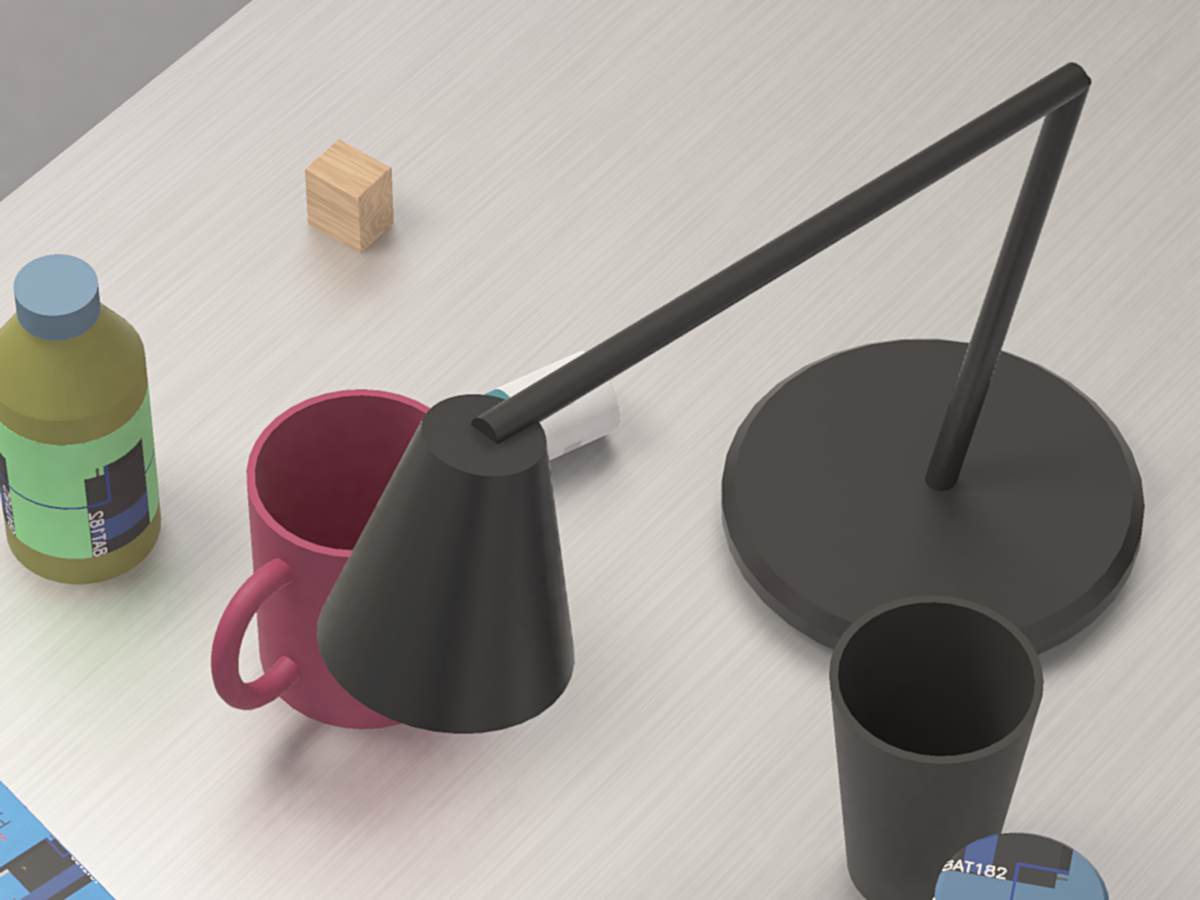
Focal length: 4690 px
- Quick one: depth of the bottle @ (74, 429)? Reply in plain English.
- Looks like 168 centimetres.
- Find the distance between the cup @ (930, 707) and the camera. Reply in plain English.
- That's 164 centimetres.
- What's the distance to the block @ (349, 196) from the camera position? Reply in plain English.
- The camera is 183 centimetres from the block @ (349, 196).
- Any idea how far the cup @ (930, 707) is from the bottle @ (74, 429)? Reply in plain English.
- I get 32 centimetres.
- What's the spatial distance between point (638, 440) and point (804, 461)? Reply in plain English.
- ~7 centimetres
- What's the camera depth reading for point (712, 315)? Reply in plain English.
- 153 centimetres, roughly.
